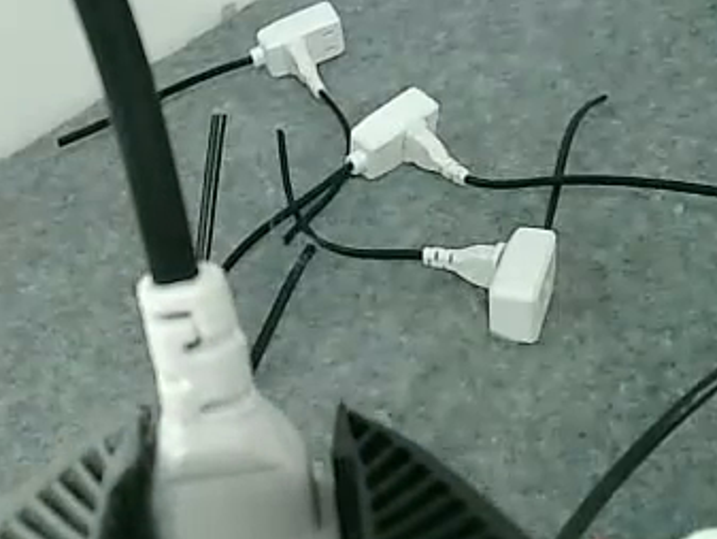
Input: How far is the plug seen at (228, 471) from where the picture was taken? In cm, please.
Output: Around 11.5 centimeters.
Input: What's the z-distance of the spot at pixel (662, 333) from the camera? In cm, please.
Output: Approximately 43.3 centimeters.
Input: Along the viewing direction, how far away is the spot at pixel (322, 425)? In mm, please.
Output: It's 412 millimeters away.
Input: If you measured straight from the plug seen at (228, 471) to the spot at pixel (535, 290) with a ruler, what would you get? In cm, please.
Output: My estimate is 31.6 centimeters.
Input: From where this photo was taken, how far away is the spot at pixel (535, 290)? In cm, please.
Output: Somewhere near 41.8 centimeters.
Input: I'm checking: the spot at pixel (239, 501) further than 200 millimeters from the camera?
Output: Nope
